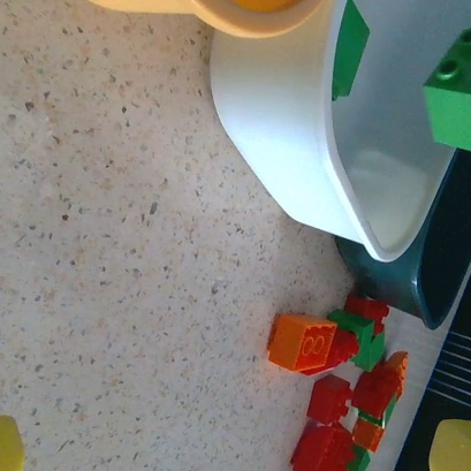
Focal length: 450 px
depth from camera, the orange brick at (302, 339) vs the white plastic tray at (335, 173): farther
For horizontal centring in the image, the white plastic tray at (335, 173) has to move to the left.
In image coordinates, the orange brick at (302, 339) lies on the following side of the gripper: right.
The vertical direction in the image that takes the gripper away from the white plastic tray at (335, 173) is down.
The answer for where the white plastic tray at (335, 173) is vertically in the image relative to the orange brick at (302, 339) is up.
